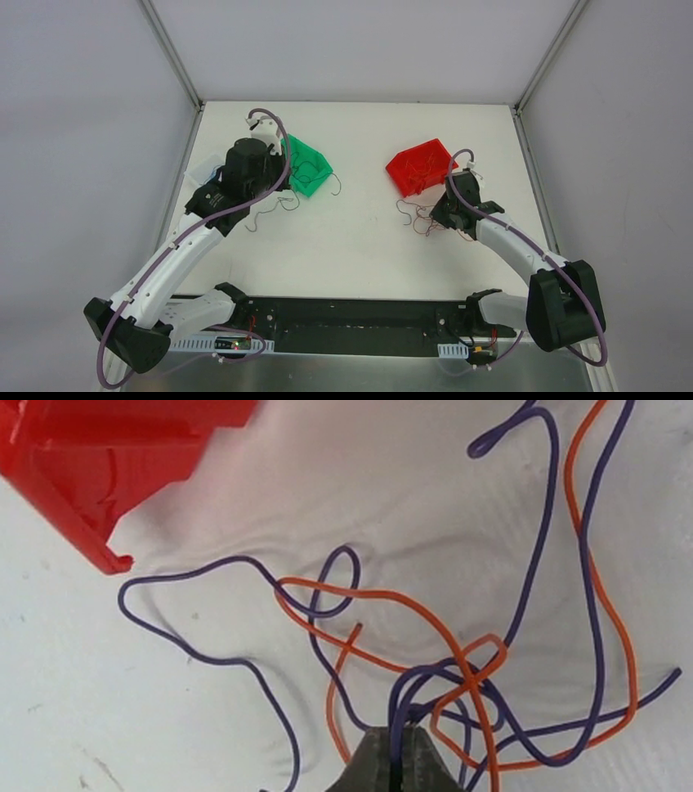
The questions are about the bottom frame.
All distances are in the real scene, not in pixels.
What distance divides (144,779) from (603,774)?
173 millimetres

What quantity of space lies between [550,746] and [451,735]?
2.9 cm

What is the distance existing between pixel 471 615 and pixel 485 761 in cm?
4.5

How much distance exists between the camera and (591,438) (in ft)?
0.517

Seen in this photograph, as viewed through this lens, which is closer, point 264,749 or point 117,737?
point 264,749

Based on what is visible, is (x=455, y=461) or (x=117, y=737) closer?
(x=455, y=461)

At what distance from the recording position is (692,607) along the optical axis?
15.5cm

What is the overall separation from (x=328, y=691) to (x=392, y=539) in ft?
0.181

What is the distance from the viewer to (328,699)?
0.207 metres

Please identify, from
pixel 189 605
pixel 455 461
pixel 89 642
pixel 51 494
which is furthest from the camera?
pixel 89 642

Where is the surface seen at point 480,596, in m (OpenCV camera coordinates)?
(0.037, 0.000, 0.178)

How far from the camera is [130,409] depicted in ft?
0.494

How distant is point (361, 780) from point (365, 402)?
0.375 ft

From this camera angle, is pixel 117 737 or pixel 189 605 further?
pixel 117 737

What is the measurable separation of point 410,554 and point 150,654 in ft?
0.351

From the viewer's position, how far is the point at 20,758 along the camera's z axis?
0.917 feet

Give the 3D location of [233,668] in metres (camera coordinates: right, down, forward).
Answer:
(-0.039, 0.025, 0.221)

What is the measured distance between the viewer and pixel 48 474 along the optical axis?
0.478ft

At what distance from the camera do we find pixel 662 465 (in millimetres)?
151

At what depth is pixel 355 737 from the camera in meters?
0.206

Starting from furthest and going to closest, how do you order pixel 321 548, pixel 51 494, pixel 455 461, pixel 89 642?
pixel 89 642 → pixel 321 548 → pixel 455 461 → pixel 51 494

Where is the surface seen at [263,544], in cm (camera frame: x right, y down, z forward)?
(-2.6, -1.6, 20.5)

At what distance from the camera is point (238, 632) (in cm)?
21.6
